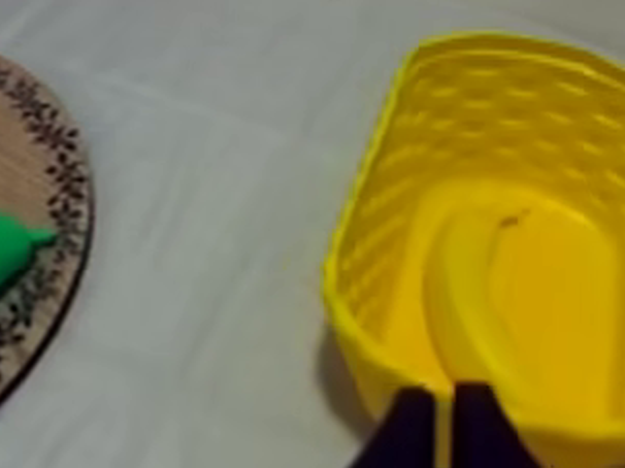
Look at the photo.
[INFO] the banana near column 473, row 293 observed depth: 0.41 m
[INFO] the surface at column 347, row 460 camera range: 0.36 m
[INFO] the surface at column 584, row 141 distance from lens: 0.43 m
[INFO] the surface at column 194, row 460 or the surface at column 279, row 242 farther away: the surface at column 279, row 242
